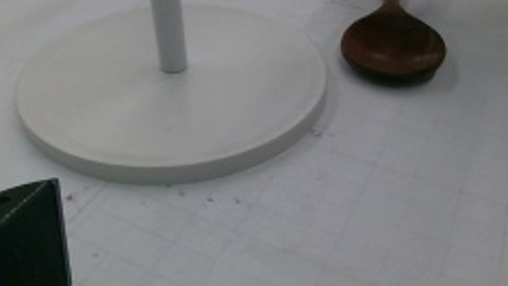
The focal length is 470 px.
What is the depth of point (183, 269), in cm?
21.0
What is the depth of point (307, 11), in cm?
41.6
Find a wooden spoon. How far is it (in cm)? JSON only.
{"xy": [394, 48], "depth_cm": 32.6}
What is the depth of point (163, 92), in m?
0.30
